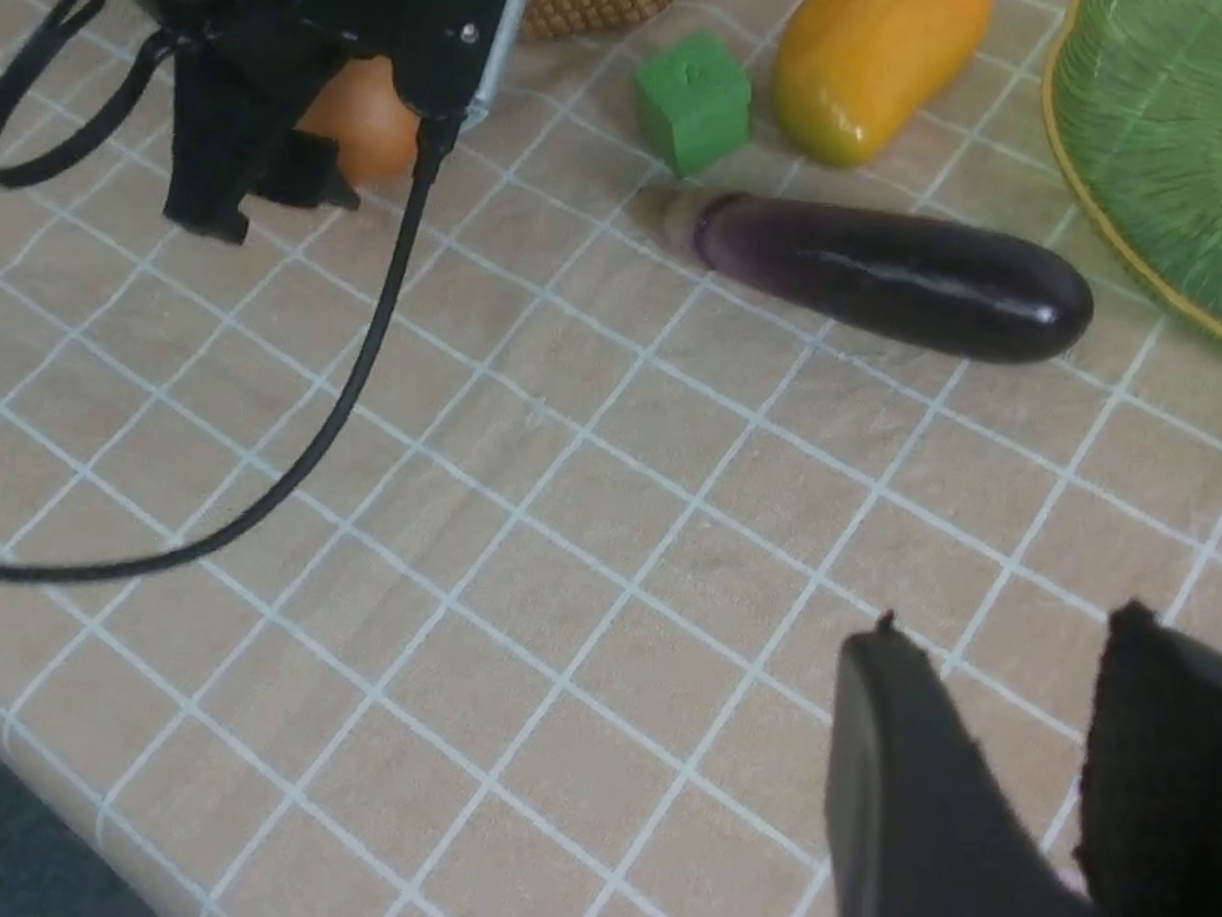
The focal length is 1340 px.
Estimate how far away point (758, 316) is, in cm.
50.7
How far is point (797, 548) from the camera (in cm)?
45.6
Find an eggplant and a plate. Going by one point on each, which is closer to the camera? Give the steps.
Eggplant: at (945, 284), depth ≈ 46.3 cm
Plate: at (1221, 88), depth ≈ 54.0 cm
Depths: 46.3 < 54.0
Closer: eggplant
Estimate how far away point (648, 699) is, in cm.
43.4
